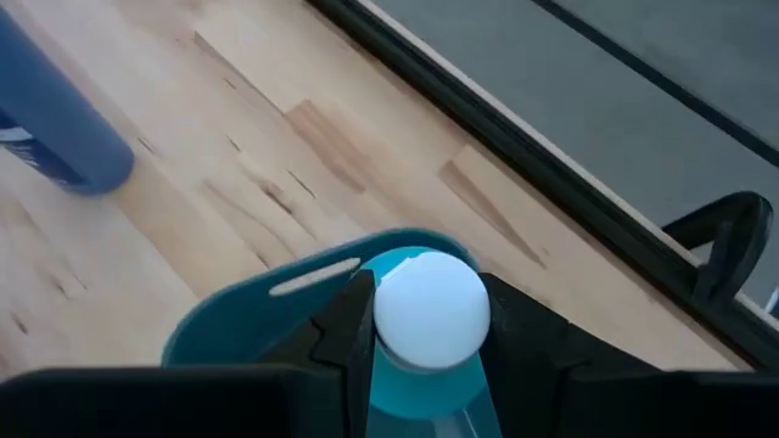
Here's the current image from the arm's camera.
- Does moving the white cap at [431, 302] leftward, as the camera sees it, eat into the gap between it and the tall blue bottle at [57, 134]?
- Yes
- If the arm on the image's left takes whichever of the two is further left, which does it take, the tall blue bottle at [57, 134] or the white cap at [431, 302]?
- The tall blue bottle
